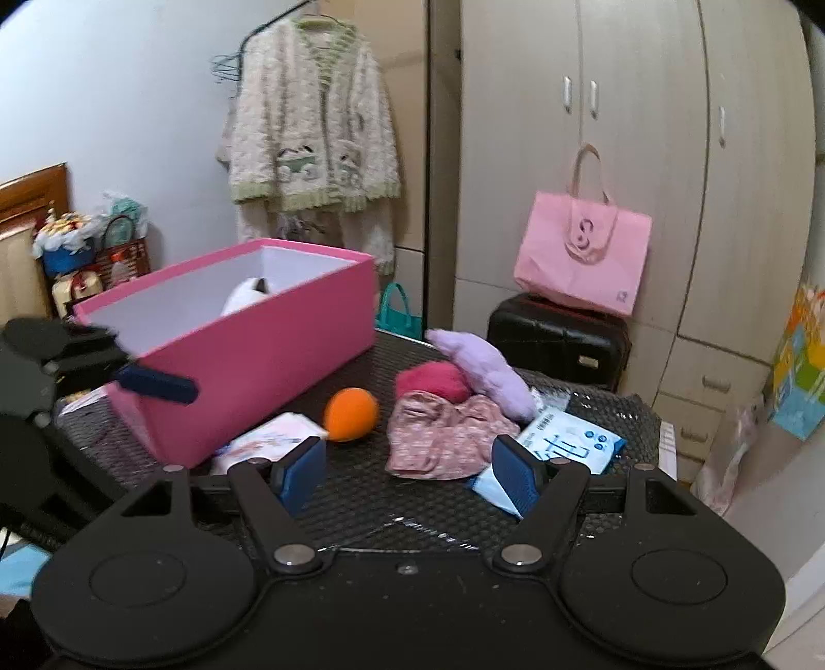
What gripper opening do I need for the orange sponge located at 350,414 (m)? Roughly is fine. It measures about 0.05 m.
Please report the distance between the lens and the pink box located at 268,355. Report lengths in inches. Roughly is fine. Roughly 13 in from the viewpoint.
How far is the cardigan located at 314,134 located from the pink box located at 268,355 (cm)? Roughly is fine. I get 91 cm.
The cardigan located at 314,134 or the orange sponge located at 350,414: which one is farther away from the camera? Probably the cardigan.
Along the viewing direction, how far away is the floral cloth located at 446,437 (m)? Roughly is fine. The floral cloth located at 446,437 sits about 0.28 m away.
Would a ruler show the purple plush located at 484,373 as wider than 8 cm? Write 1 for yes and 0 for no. 0
